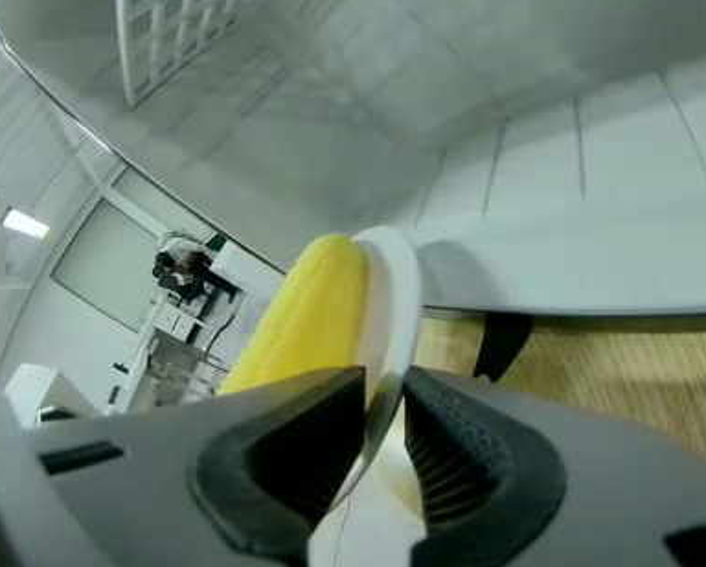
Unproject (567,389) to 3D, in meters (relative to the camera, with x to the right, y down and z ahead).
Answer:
(0.138, 0.076, 0.150)

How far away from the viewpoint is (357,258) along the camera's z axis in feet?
0.494

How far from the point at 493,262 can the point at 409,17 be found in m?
0.220

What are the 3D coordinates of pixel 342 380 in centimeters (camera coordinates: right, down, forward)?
(-0.4, 3.6, 10.3)

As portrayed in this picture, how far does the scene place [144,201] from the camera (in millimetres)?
3552

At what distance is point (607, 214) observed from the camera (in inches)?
4.89

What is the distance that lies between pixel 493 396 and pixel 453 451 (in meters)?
0.022

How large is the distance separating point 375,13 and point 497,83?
12.9 centimetres

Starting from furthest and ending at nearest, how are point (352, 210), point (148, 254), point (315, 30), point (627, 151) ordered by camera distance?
point (148, 254) → point (352, 210) → point (315, 30) → point (627, 151)

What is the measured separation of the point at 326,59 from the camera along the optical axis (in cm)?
24.1

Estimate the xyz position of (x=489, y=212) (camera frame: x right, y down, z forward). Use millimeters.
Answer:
(113, -56, 205)

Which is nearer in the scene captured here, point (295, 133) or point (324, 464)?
point (324, 464)

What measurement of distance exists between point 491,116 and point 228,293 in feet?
12.807

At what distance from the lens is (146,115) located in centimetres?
21.9

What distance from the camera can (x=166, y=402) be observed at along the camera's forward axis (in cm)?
159.3

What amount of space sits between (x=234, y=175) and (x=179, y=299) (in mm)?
4256

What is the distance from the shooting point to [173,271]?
11.875 feet

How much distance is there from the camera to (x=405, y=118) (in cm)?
27.3

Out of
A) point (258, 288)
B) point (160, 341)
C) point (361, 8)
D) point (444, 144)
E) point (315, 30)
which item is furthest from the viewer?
point (258, 288)

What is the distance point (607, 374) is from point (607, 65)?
22.9 cm

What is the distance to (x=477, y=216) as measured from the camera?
0.702ft

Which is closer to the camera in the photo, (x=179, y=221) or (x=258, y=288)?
(x=258, y=288)
